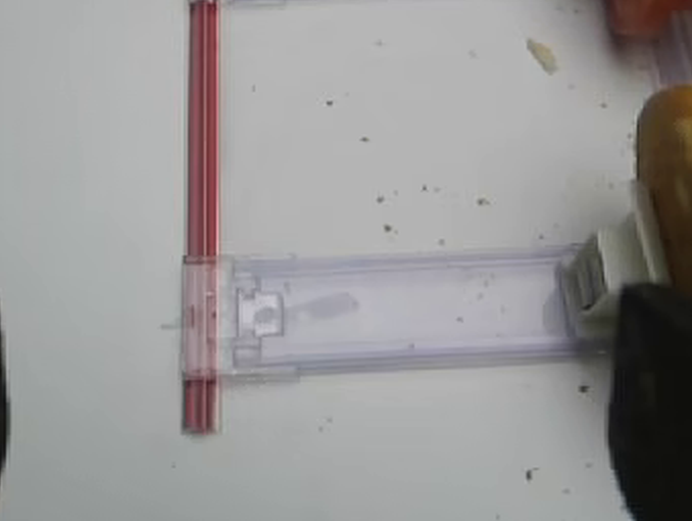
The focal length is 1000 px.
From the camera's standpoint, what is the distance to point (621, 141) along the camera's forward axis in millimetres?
325

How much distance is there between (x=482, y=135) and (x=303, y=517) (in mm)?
129

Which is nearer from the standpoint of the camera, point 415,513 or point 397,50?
point 415,513

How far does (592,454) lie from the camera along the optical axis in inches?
11.74

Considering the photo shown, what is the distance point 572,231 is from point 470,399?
0.203 feet

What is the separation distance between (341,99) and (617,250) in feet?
0.338

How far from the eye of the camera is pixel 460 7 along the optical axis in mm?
338

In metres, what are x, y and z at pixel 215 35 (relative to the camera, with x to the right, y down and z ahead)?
(-0.044, -0.075, 0.329)

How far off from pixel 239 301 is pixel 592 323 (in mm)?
103

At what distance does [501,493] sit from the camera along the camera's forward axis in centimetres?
29.3

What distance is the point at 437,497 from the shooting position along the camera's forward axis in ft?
0.959

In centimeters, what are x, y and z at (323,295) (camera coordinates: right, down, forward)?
(-0.7, 1.0, 30.6)

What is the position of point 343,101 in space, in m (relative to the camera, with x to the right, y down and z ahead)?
(-0.001, -0.052, 0.326)

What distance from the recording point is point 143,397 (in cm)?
29.6

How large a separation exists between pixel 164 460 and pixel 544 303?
0.120 meters

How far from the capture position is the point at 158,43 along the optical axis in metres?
0.328

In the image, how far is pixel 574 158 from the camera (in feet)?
1.060

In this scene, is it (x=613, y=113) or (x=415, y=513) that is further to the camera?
(x=613, y=113)

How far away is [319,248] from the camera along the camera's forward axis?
31.0 cm

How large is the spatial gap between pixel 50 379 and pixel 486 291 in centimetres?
13.2
